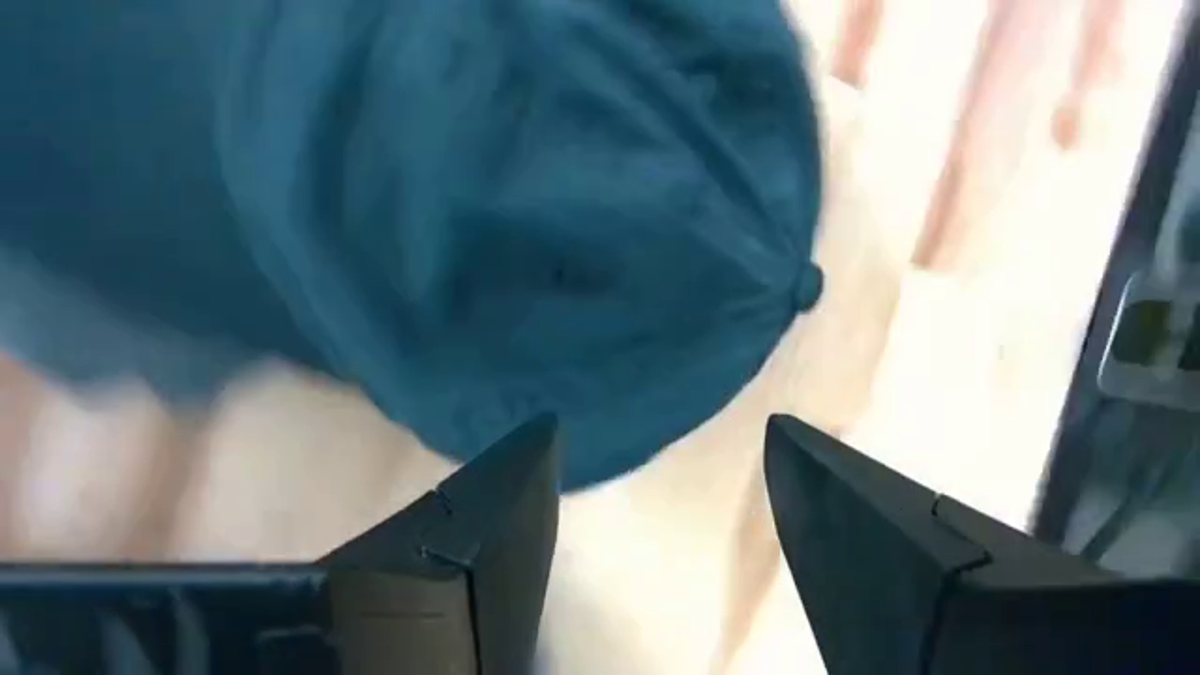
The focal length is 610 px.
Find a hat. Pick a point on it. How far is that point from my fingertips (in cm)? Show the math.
Where the fingertips would meet: pixel (660, 448), depth ~ 11.0 cm
Hat: pixel (522, 167), depth ~ 13.4 cm
Ahead = object depth - fingertip depth = 13.4 - 11.0 = 2.4 cm
Right of the fingertips ~ -2.8 cm
Down from the fingertips ~ -5.8 cm
Distance = sqrt(ahead**2 + right**2 + down**2) = sqrt(2.4**2 + (-2.8)**2 + (-5.8)**2) = 6.9 cm
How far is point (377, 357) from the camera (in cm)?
14.6
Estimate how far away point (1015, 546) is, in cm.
6.2
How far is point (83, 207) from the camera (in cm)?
14.4
